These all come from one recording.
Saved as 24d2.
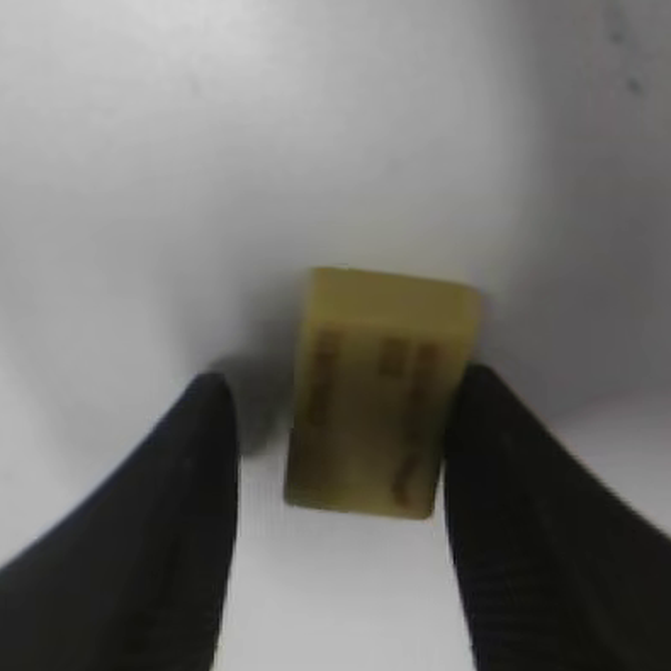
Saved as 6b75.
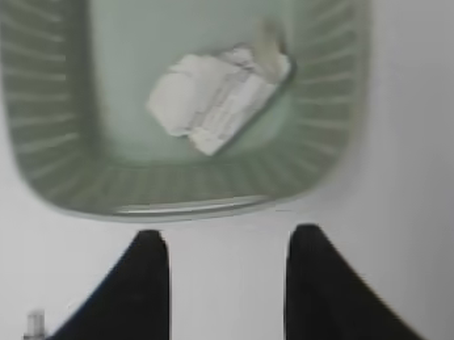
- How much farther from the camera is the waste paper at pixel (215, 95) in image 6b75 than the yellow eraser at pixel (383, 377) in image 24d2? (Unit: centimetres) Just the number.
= 23.8
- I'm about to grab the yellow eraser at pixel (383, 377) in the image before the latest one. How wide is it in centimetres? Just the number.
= 2.0
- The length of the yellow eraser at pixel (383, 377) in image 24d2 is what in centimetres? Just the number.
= 3.2
